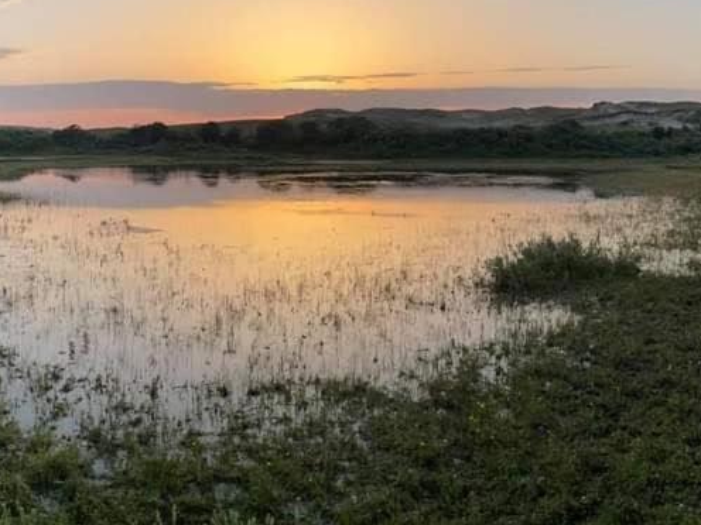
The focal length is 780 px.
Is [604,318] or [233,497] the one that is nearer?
[233,497]

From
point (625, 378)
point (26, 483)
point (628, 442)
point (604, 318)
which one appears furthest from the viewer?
point (604, 318)

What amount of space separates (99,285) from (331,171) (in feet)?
179

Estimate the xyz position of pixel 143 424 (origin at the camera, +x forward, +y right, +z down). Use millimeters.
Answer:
(9757, -2637, 2038)

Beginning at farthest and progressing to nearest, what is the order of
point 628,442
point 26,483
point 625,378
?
point 625,378 > point 628,442 > point 26,483

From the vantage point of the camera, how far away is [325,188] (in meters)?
51.4

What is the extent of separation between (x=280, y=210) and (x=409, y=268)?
16.1 meters

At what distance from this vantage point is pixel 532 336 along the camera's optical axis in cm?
1426

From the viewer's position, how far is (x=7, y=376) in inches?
449

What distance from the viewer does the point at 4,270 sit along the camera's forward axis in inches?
783

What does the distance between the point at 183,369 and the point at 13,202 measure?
100.0ft

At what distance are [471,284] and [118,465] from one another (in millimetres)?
11867

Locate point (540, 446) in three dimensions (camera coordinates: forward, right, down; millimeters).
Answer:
(9324, 2091, 2053)

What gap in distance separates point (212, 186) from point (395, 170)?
2644cm

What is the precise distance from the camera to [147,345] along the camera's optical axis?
13.3 m

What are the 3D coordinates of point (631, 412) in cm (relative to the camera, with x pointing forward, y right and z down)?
(1050, 346, 186)

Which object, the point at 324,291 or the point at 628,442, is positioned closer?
the point at 628,442

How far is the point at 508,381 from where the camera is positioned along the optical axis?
11693mm

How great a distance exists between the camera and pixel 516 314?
16071 millimetres

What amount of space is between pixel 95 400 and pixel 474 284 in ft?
34.9

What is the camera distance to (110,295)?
17.1m

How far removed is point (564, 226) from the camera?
29979 millimetres

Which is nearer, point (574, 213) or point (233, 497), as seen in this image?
point (233, 497)
